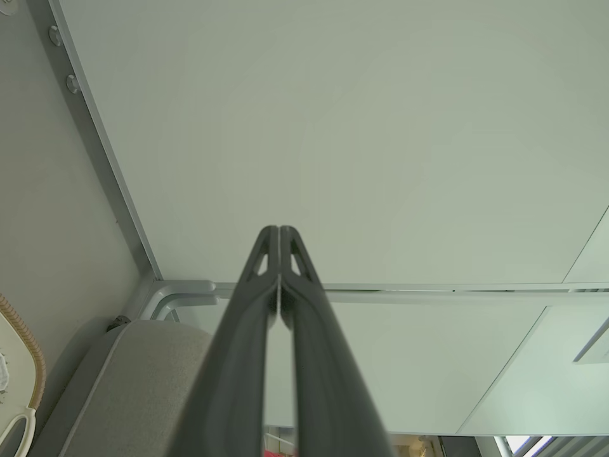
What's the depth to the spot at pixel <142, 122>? Its depth is about 61 centimetres.
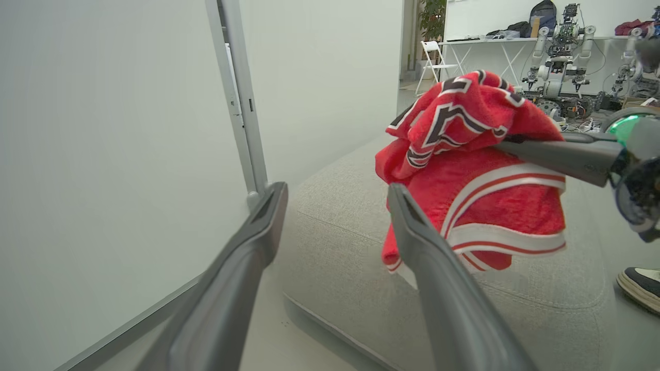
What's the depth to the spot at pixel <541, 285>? Its depth is about 29 centimetres.
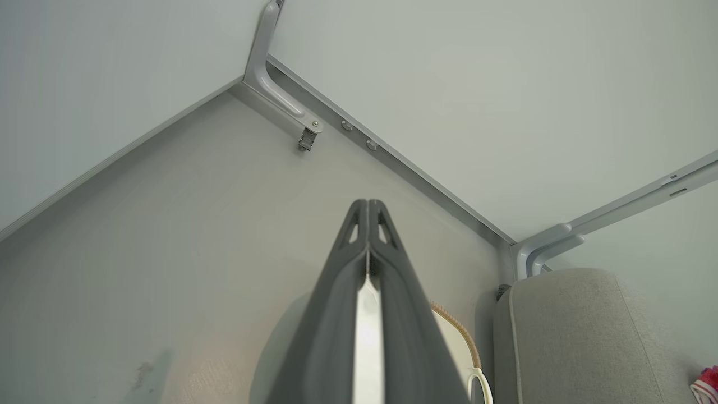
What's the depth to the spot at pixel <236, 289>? Its depth is about 45 centimetres.
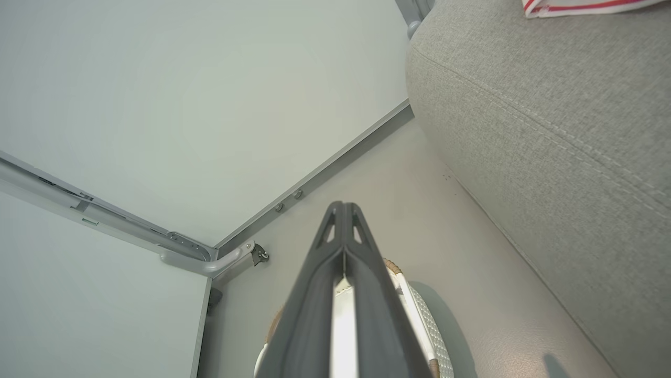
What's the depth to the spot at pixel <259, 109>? Its depth is about 66 centimetres.
